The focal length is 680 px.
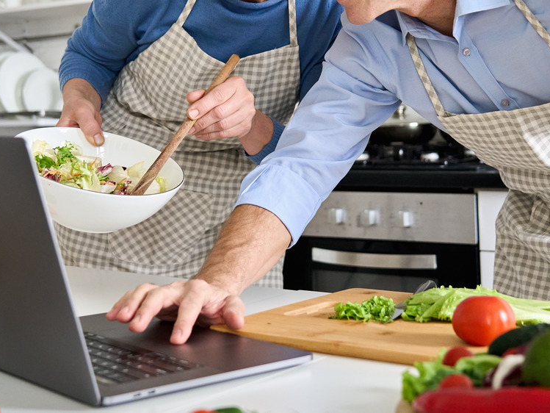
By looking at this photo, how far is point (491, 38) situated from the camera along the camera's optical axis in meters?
1.09

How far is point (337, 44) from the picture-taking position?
1.26 m

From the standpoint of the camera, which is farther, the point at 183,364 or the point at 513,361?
the point at 183,364

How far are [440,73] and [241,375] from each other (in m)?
0.71

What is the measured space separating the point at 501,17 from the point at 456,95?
16 cm

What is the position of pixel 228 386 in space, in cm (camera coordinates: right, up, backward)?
(-5, -18, -69)

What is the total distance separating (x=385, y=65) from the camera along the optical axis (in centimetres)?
121

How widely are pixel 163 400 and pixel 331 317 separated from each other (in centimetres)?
32

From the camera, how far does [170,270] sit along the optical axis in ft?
5.23

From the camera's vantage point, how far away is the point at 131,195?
105 centimetres

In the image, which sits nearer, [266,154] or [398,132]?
[266,154]

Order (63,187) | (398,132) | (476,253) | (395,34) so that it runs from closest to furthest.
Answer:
1. (63,187)
2. (395,34)
3. (476,253)
4. (398,132)

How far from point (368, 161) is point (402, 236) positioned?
0.28m

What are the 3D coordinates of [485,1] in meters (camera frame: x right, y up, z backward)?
(0.33, 0.32, -1.05)

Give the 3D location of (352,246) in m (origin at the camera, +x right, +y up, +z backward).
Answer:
(0.25, -0.13, -2.17)

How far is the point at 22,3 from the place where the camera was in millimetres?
3035

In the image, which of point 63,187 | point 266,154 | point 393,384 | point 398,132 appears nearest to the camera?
point 393,384

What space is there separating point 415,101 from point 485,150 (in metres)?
0.15

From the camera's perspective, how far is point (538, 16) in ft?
3.42

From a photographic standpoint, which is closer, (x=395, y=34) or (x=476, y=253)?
(x=395, y=34)

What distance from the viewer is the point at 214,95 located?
1232 mm

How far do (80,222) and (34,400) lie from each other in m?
0.44

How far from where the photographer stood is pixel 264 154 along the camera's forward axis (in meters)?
1.44
